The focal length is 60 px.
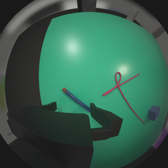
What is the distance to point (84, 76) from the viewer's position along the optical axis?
158mm

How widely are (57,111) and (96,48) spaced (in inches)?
8.69

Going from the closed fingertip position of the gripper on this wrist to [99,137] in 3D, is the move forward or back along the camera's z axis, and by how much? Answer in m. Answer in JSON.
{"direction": "back", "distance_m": 0.095}

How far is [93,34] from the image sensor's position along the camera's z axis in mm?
168

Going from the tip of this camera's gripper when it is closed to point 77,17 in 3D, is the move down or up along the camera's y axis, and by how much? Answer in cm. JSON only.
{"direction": "up", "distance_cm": 40.7}

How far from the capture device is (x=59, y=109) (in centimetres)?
15.3

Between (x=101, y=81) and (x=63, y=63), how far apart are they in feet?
0.396

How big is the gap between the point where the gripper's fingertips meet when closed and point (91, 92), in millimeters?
60

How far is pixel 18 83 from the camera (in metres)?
1.149

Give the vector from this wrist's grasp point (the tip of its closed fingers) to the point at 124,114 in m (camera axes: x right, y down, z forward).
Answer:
(0.160, 0.042, 0.011)

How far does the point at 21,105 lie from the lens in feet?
3.601

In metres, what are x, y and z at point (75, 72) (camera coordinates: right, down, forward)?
(-0.022, -0.032, 0.159)

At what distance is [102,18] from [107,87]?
379 mm

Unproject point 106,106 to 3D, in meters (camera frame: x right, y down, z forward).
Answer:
(0.061, 0.062, 0.151)

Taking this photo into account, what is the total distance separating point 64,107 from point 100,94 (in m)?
0.104

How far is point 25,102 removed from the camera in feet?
3.615

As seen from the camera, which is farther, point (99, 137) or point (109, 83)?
point (109, 83)

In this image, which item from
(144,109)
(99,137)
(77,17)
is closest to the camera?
(99,137)

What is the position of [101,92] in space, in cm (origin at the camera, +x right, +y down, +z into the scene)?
(4.5, 2.2, 15.4)

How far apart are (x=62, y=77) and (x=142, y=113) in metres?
0.330

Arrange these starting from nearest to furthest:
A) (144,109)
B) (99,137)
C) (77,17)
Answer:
(99,137) → (144,109) → (77,17)

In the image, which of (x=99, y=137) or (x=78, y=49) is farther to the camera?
(x=78, y=49)

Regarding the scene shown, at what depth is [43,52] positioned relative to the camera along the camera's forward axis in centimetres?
16.7

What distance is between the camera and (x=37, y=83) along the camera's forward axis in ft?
3.699

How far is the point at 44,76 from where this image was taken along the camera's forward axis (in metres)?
0.160

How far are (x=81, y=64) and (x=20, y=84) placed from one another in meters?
2.188

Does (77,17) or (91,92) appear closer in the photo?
(91,92)
